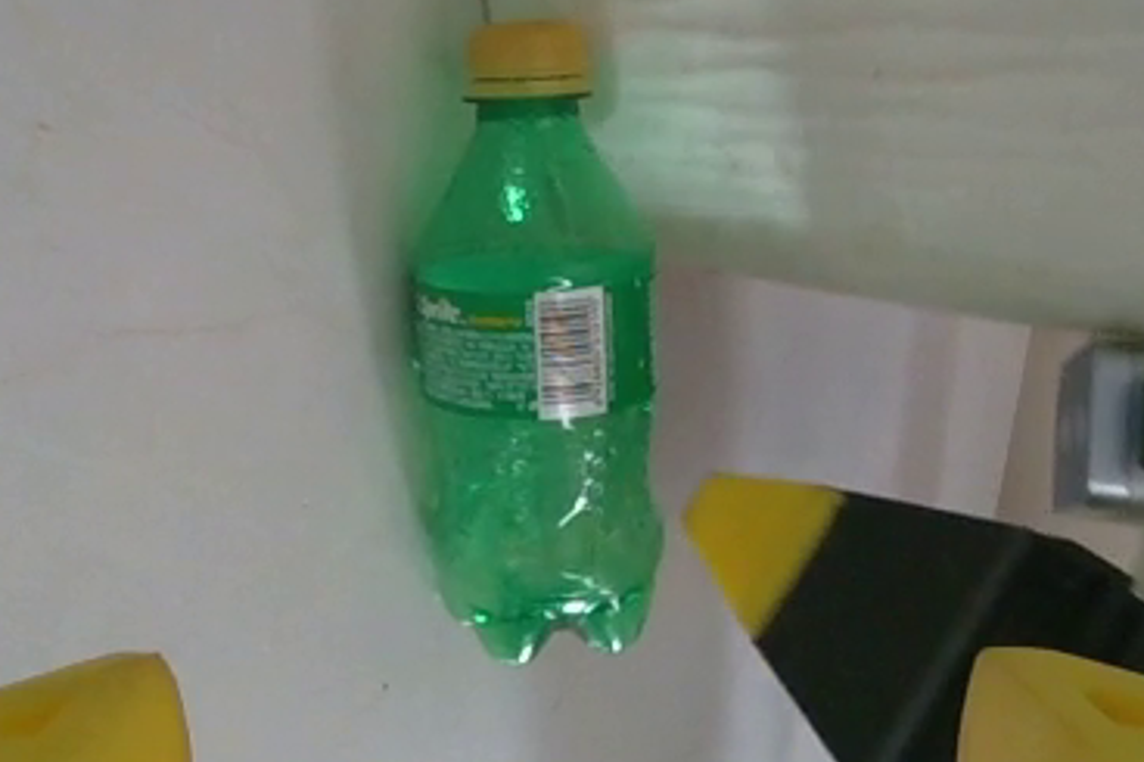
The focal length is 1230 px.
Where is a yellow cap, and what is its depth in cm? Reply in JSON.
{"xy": [520, 60], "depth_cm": 29.5}
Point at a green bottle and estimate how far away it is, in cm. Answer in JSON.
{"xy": [533, 269], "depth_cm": 28.9}
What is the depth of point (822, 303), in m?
0.530
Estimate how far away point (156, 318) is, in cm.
25.8
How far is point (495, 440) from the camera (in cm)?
29.9
